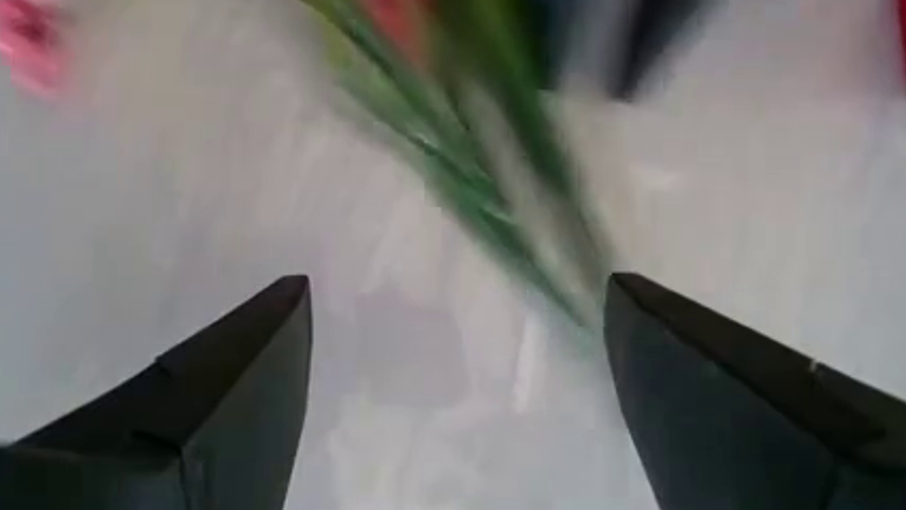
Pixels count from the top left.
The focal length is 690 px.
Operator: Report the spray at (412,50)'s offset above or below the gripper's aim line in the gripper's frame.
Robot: Up: 0.024 metres.
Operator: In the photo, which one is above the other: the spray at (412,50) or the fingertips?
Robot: The spray at (412,50).
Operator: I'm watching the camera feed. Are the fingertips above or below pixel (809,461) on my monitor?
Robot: Above.
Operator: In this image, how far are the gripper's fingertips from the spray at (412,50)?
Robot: Approximately 0.115 metres.
